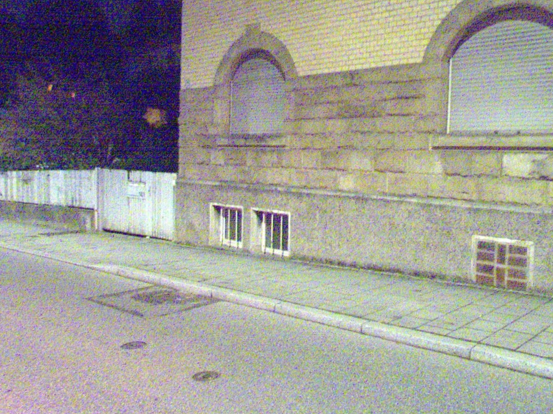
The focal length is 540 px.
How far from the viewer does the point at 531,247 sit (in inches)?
232

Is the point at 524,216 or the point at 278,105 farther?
the point at 278,105

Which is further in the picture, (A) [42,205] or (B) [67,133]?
(B) [67,133]

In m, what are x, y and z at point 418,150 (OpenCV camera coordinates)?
(1.90, -0.72, 7.03)

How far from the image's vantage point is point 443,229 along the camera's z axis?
6722mm

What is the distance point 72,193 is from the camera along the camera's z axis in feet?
48.6

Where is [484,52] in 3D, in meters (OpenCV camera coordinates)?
(2.60, -1.87, 6.44)

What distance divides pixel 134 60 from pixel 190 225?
109 ft

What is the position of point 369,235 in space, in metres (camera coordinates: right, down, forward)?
(1.32, 0.40, 7.63)

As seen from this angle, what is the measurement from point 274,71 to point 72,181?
25.4ft

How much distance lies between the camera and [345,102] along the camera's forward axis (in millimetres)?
7931

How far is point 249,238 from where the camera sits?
9.57 m

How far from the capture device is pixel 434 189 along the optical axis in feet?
22.6

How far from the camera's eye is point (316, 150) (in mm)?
8378

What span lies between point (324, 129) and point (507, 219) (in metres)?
3.17

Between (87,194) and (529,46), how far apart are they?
11.3 meters

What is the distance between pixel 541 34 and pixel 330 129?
326 centimetres

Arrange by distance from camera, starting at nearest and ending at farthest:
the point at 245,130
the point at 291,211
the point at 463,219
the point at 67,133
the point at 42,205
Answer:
1. the point at 463,219
2. the point at 291,211
3. the point at 245,130
4. the point at 42,205
5. the point at 67,133

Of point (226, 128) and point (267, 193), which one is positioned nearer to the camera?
point (267, 193)

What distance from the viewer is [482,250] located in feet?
20.7

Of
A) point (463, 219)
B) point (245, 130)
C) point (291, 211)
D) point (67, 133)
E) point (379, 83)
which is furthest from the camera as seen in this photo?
point (67, 133)

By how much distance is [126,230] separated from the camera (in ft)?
42.7

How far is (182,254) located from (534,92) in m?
6.55
